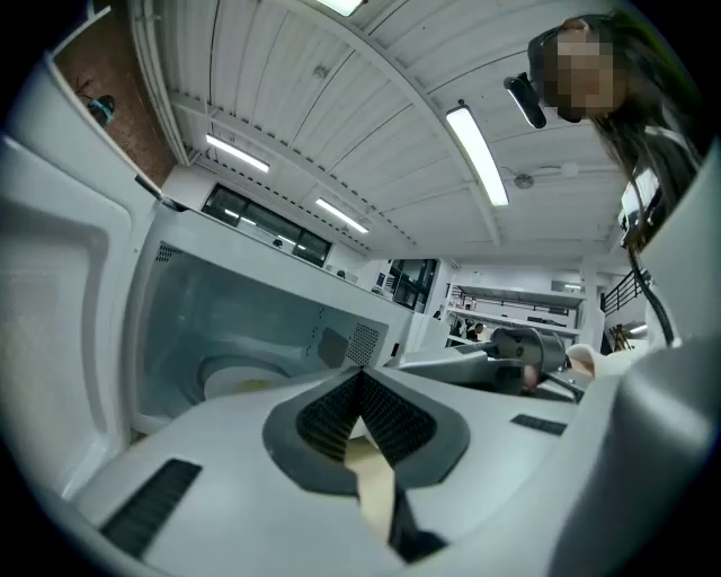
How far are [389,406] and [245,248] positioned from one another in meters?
0.167

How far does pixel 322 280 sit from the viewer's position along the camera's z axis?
18.4cm

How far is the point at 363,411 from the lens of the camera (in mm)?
97

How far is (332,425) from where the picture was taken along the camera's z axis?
0.247ft

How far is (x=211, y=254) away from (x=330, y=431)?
16.4 centimetres

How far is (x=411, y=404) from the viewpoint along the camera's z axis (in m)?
0.063

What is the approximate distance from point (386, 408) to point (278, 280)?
0.143 m

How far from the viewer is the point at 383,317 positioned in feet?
0.781

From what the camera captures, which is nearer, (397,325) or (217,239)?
(217,239)

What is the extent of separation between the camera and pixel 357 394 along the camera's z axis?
9.8 centimetres

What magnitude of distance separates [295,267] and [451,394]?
0.164m

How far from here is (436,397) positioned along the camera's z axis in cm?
6.6

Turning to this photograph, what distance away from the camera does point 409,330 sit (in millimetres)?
270

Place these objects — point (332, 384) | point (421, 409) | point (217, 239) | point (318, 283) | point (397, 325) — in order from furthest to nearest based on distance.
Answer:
point (397, 325) > point (318, 283) > point (217, 239) > point (332, 384) > point (421, 409)

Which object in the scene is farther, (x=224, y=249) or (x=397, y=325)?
(x=397, y=325)

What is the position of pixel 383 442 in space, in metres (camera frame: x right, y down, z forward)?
(0.013, 0.088, 0.076)

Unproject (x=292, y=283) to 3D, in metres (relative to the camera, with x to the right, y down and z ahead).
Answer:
(-0.070, -0.004, 0.166)

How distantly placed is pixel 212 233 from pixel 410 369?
197 mm

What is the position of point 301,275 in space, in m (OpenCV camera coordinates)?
(-0.062, -0.012, 0.171)

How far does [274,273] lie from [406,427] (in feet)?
0.526

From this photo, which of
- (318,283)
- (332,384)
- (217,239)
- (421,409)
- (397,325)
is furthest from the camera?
(397,325)

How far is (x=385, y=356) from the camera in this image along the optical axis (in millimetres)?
249
